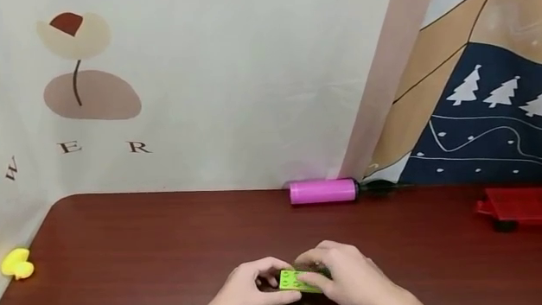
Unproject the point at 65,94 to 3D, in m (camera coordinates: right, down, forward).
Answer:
(-0.315, -0.098, 0.624)

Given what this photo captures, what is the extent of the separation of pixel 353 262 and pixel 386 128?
0.878 ft

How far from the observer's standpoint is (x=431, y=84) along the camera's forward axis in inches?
24.41

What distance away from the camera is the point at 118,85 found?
612 millimetres

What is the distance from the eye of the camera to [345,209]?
0.76m

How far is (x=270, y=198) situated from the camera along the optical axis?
79.7 centimetres

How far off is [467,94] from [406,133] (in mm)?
116

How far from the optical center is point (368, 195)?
2.529 feet

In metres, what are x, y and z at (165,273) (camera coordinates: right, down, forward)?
(-0.174, 0.222, 0.666)

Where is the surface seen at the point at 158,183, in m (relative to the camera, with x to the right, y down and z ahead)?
(-0.217, 0.067, 0.785)

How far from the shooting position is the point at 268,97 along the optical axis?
62.2cm

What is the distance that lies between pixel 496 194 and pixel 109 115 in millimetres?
671

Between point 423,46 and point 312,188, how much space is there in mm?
323

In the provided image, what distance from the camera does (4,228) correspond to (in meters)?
0.63

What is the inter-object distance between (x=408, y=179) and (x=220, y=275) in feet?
1.32

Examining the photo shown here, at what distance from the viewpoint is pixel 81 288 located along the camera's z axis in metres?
0.65

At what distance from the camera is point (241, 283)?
1.888ft
